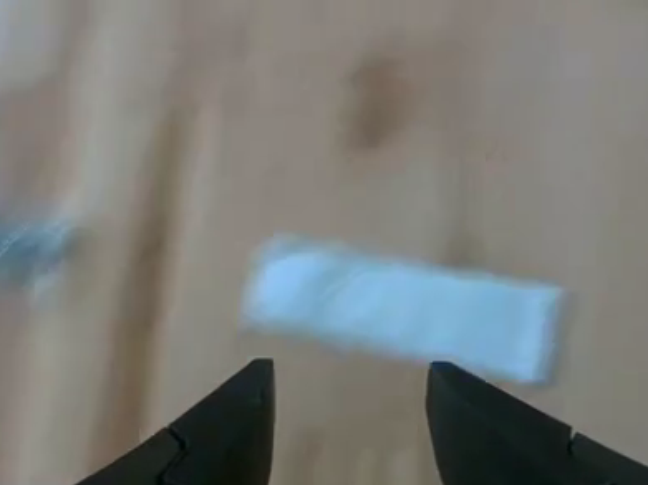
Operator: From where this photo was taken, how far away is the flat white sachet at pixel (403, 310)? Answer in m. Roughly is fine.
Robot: approximately 0.17 meters
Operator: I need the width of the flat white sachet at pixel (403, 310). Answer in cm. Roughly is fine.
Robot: approximately 3 centimeters
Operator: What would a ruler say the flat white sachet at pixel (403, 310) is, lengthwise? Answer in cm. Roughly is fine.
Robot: approximately 10 centimeters
